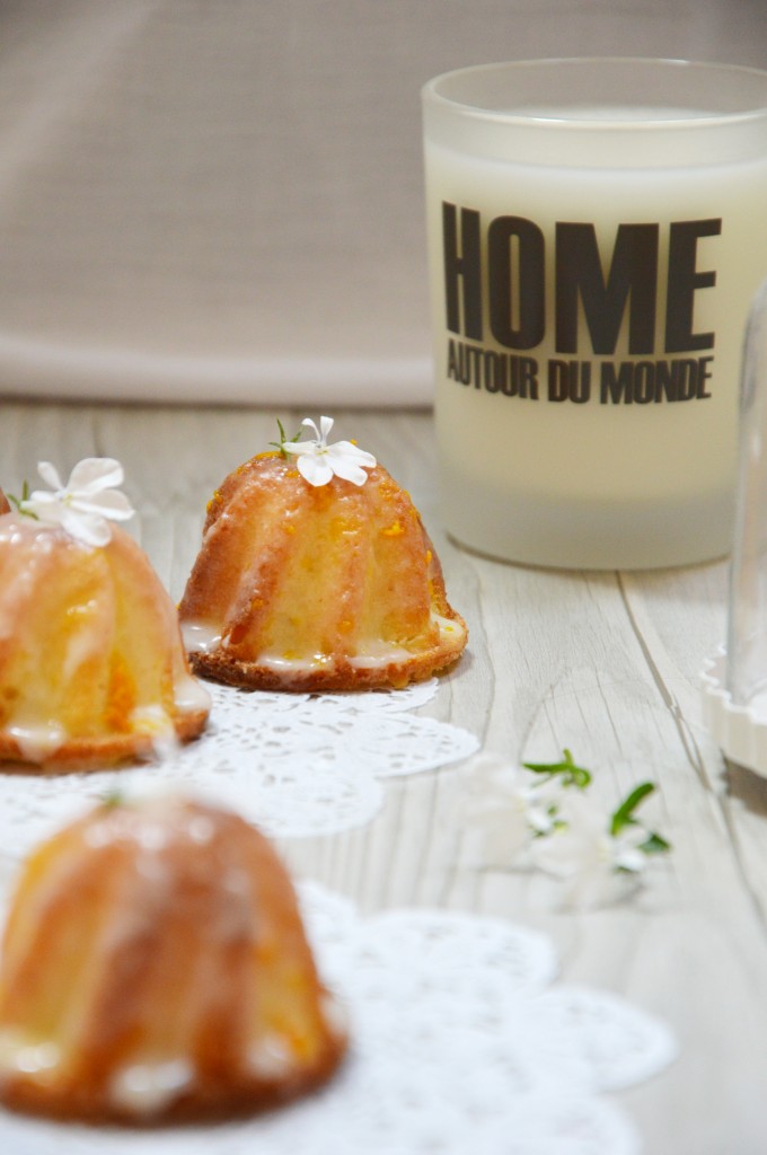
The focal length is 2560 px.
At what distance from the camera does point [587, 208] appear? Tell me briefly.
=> It's 62.5 cm away.
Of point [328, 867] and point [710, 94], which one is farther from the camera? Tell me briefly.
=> The farther one is point [710, 94].
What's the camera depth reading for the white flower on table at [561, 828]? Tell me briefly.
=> It's about 50.6 cm away.
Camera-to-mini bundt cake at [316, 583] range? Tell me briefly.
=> 57.9 cm, roughly.
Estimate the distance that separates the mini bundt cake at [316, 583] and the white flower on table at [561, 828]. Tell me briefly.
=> Close to 10.1 cm.
